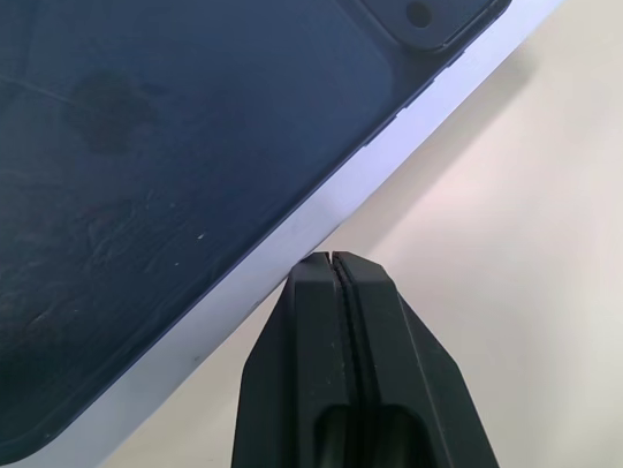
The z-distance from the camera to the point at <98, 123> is 3.4in.
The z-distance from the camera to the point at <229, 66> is 3.7in.
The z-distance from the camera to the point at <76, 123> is 3.4in.
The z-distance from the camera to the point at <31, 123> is 3.3in.
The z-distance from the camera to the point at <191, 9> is 3.7in.
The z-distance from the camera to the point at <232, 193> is 3.6in.
